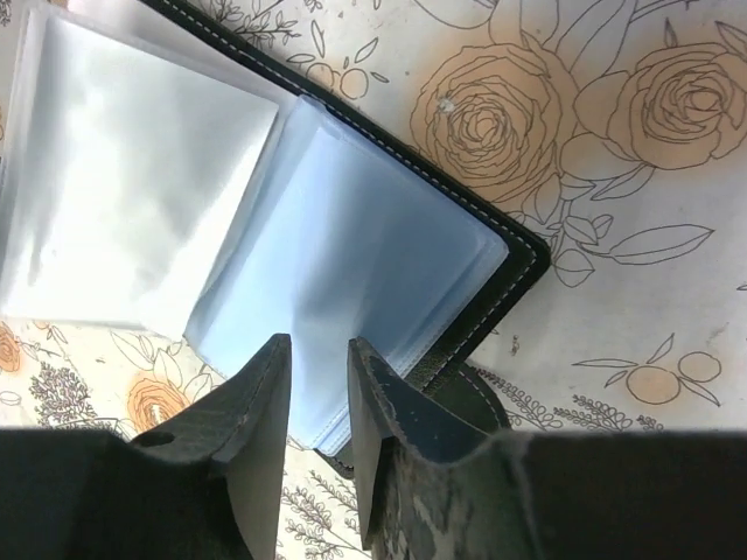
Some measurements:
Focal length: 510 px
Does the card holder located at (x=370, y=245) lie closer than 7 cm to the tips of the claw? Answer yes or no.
Yes
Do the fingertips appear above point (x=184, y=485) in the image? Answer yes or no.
Yes
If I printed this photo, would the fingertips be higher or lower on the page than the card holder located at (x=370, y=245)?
Lower
